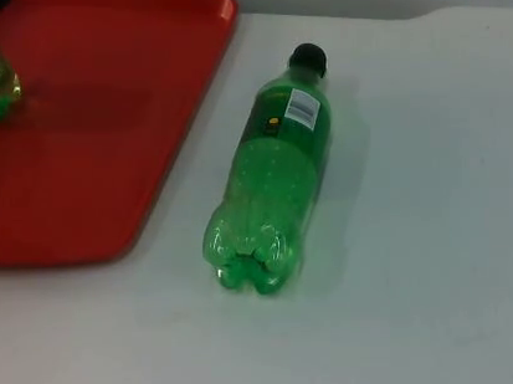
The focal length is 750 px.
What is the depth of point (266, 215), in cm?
49.0
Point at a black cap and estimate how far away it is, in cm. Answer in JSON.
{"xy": [307, 56], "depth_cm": 62.3}
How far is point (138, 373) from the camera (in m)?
0.47
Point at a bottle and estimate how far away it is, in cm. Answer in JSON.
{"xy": [255, 230], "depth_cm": 48.2}
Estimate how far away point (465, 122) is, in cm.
61.9
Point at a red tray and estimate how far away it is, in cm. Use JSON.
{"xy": [114, 50], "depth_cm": 70.0}
